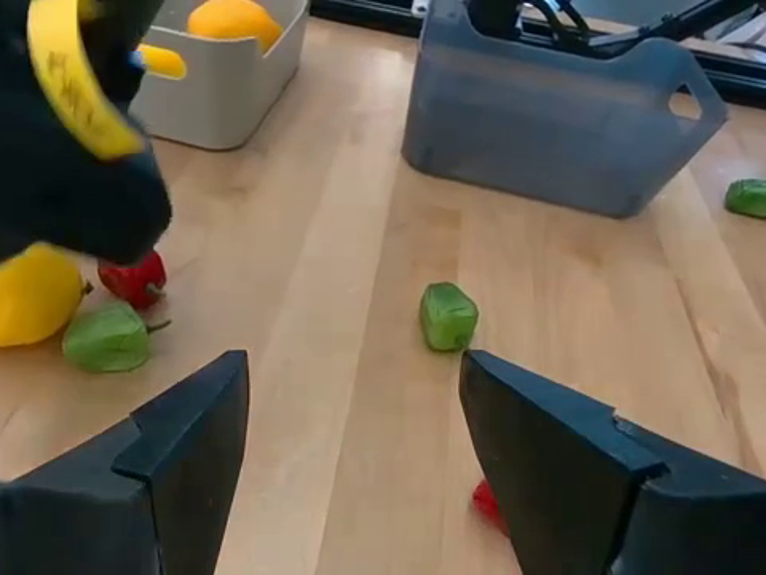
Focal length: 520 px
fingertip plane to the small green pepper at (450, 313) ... 144 mm
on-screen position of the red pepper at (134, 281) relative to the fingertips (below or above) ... above
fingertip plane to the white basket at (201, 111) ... 266 mm
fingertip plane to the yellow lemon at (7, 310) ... 108 mm
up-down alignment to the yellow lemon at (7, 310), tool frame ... 27 mm down
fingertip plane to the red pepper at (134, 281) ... 145 mm
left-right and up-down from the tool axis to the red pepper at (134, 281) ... 97 mm left, 26 mm down
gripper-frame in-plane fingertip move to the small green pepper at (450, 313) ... 59 mm right, 43 mm down
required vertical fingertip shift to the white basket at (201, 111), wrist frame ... 52 mm up
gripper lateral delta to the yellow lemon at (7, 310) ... 141 mm left
